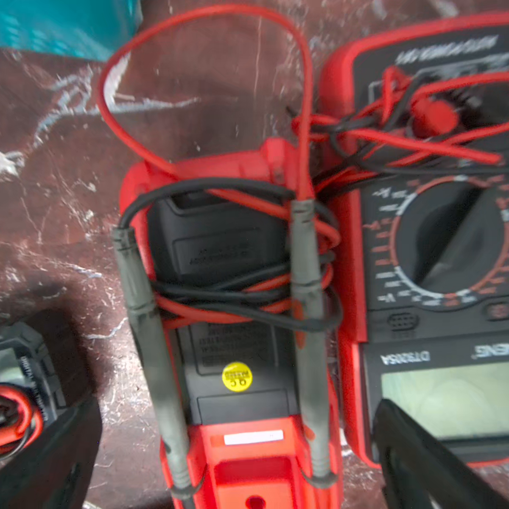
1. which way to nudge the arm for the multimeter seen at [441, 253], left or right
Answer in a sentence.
Measured against the claw, the multimeter seen at [441, 253] lies right.
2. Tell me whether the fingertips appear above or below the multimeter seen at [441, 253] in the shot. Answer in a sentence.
In the shot, the fingertips are below the multimeter seen at [441, 253].
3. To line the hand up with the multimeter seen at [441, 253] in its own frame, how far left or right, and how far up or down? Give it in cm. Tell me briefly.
Go 9 centimetres to the right and 3 centimetres up.
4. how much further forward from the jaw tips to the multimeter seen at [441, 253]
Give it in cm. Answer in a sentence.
The forward distance from the fingertips along the tool axis to the multimeter seen at [441, 253] is 4 centimetres.
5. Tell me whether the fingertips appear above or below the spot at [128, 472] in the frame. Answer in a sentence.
The fingertips appear above the spot at [128, 472] in the frame.
